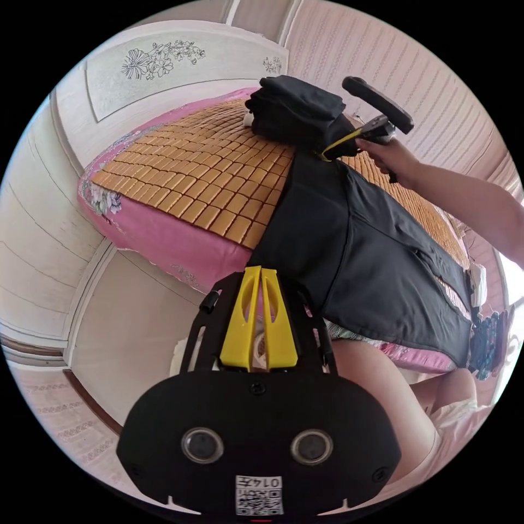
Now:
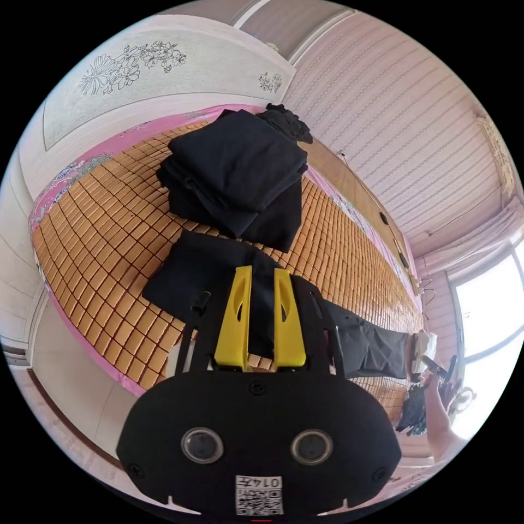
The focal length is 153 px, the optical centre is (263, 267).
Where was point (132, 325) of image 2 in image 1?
[247, 196]
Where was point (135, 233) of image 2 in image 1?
[229, 147]
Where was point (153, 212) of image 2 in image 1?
[238, 137]
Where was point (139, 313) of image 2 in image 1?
[253, 188]
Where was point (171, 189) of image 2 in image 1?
[261, 112]
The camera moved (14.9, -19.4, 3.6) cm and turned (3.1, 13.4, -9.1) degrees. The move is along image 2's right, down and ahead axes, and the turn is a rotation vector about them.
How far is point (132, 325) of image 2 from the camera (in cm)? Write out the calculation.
Match in image 1: (247, 196)
Lens distortion: too large to triangulate
Estimated depth ≈ 18.0 cm
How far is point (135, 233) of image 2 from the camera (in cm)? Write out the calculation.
Match in image 1: (229, 147)
Lens distortion: too large to triangulate
Estimated depth ≈ 22.8 cm
